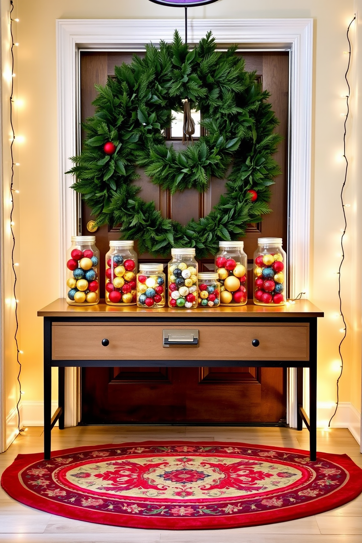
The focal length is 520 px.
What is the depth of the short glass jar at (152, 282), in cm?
250.6
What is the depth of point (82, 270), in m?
2.562
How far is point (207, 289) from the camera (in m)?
2.529
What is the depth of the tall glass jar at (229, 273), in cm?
259.2
